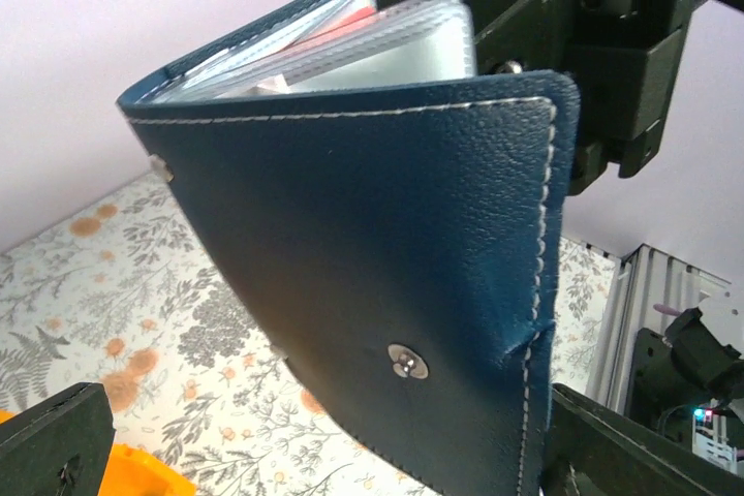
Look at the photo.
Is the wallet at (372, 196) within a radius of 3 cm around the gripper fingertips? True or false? False
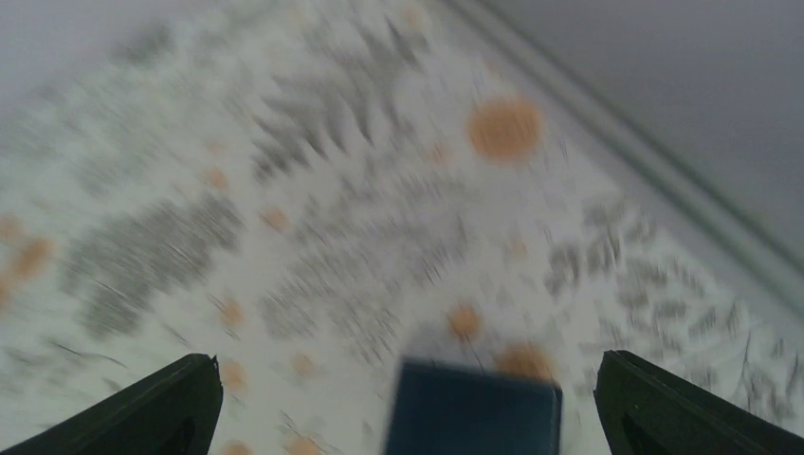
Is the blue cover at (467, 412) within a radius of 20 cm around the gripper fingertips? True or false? True
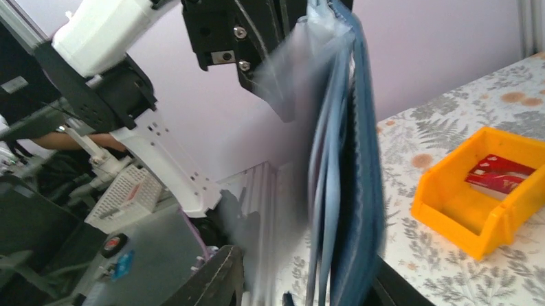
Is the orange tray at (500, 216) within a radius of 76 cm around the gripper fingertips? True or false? True
